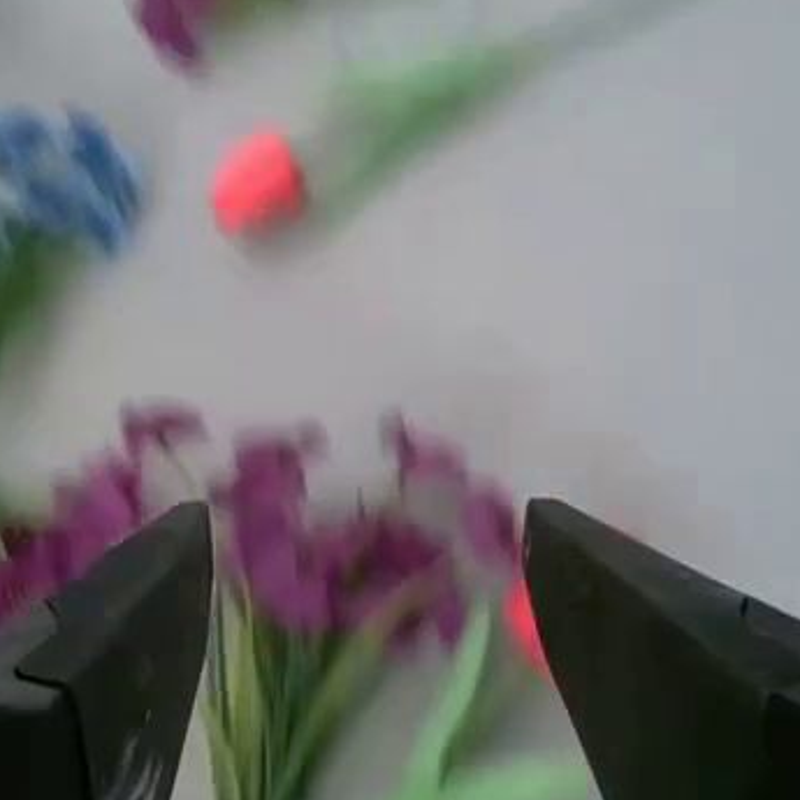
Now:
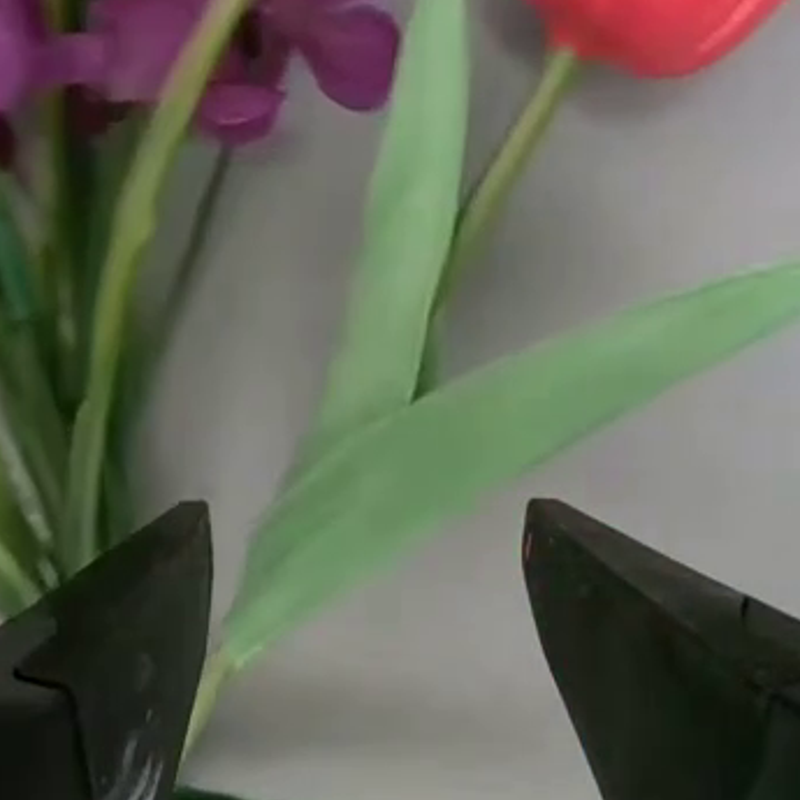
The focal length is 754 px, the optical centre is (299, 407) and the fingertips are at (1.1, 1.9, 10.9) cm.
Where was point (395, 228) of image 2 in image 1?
[443, 705]
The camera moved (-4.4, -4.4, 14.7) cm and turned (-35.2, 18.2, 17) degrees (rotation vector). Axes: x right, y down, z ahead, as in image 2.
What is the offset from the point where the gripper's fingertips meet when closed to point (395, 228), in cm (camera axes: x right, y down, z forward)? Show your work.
Same point in image 1: (443, 705)
Lens distortion: small
Without the rotation = (443, 705) rotated by (35.2, -18.2, -17) degrees = (204, 209)
Disparity in x = 204 - 395 = -191 px
Pixels from centre = 204 - 299 = -95 px
Depth = (focal length * move right - pixels from centre * move ahead) / disparity = (754 * (-4.4) - (-95) * 14.7) / (-191) = (-3317.6 - (-1396.5)) / (-191) = -1921.1 / (-191) = 10.1 cm
Right of the camera = (x - centre x) * depth / focal length = (395 - 299) * 10.1 / 754 = 1.3 cm
Down from the camera = (y - centre y) * depth / focal length = (228 - 407) * 10.1 / 754 = -2.4 cm
From the fingertips = (right, down, depth) - fingertips = (1.3, -2.4, 10.1) - (1.1, 1.9, 10.9) = (0.2, -4.3, -0.8) cm
Between the fingers? no
